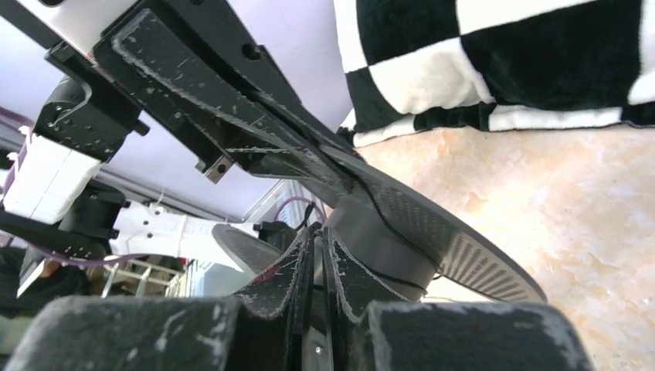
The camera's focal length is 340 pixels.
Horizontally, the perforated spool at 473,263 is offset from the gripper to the right.
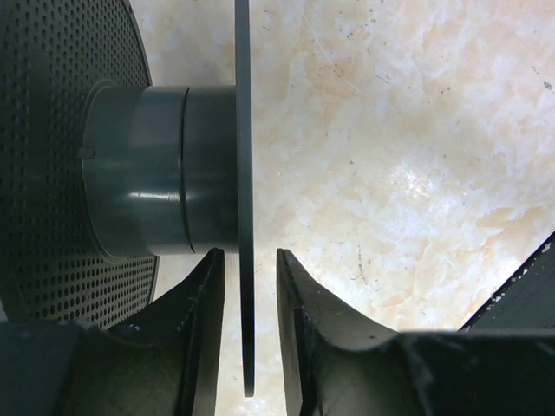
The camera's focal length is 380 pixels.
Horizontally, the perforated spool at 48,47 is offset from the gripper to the left.
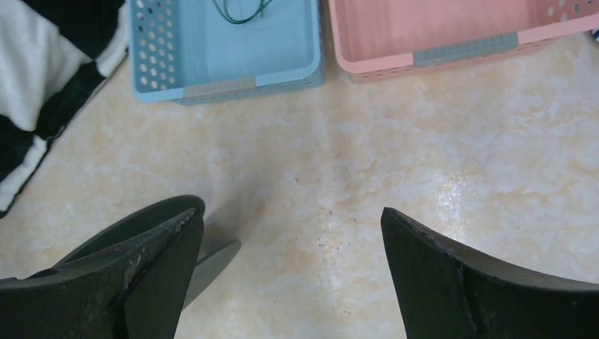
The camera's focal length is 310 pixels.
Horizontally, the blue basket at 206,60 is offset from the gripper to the left.
